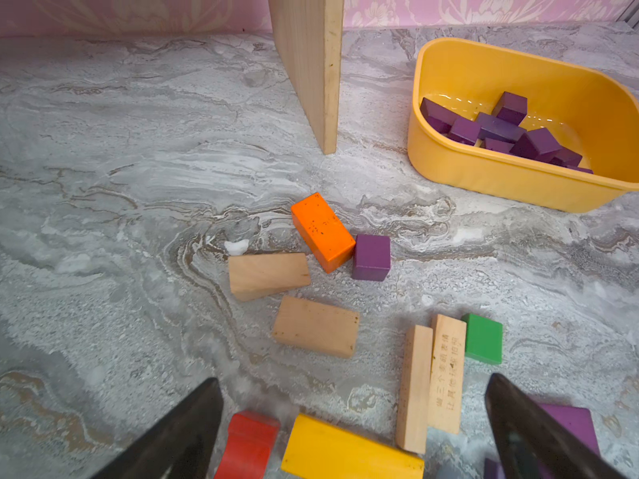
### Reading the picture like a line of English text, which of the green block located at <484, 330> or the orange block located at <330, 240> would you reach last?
the green block

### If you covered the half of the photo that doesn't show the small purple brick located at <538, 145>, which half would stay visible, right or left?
right

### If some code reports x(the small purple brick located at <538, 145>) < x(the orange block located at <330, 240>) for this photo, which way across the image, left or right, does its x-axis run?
left

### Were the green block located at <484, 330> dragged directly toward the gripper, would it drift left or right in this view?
left

